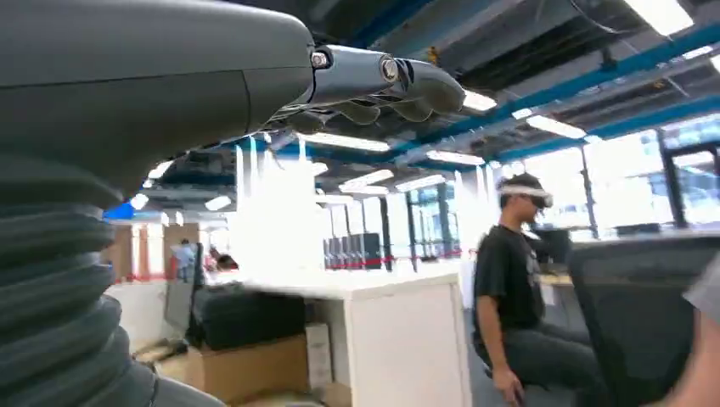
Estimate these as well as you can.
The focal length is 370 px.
1. From the camera's point of view, is the surface at (449, 342) or the surface at (255, 378) farther away?
The surface at (255, 378).
2. From the camera's point of view, is the surface at (283, 327) or the surface at (514, 351) farther away?
The surface at (514, 351).
3. From the camera's point of view, is the surface at (428, 57) or the surface at (439, 333) farther away?
The surface at (428, 57).
4. What distance is the surface at (303, 364) from the camera at? Round it. Say it as you would aloud.
Eighty-one centimetres.
